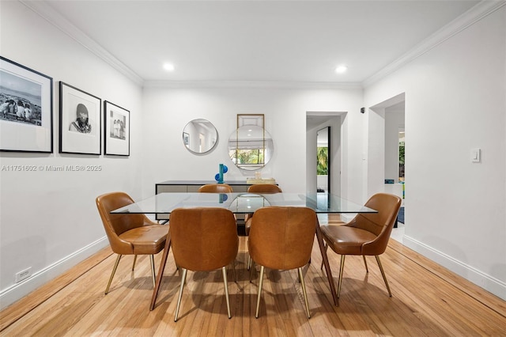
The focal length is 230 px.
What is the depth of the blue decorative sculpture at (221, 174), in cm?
376.2
